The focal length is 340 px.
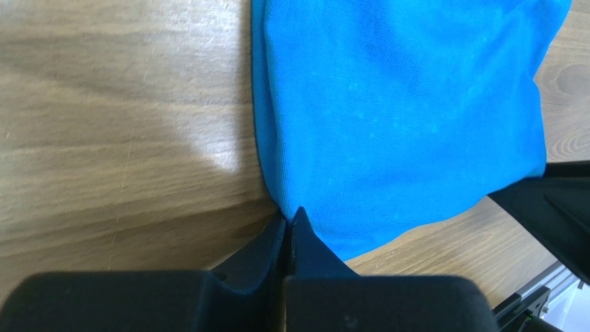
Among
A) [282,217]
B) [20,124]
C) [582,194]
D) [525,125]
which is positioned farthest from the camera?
[525,125]

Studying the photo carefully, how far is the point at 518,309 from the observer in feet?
1.373

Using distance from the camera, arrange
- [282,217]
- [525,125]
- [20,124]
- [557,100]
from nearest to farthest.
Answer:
[20,124] < [282,217] < [525,125] < [557,100]

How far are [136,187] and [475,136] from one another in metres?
0.196

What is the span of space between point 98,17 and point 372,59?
0.105m

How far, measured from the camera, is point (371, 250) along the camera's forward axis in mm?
203

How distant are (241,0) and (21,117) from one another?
75 millimetres

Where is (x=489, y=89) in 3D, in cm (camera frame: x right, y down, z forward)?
(12.5, -4.9, 21.0)

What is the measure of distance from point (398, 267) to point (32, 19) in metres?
0.224

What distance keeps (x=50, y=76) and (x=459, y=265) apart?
1.015ft

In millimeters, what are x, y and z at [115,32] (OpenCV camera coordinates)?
(-52, -39, 99)

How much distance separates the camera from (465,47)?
7.37 inches

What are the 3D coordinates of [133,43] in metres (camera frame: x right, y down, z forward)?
(-0.048, -0.037, 0.102)

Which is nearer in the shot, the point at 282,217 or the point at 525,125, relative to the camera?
the point at 282,217

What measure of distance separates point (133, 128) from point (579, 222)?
0.809 feet

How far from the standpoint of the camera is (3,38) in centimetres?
8.6

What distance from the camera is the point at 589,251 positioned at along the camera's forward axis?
7.68 inches

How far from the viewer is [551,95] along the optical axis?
11.59 inches

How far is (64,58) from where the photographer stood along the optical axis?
0.308 feet

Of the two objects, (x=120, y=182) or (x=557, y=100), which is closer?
(x=120, y=182)

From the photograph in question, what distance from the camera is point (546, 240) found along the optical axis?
0.688ft

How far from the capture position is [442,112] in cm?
18.9

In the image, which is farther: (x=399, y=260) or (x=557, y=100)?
(x=557, y=100)
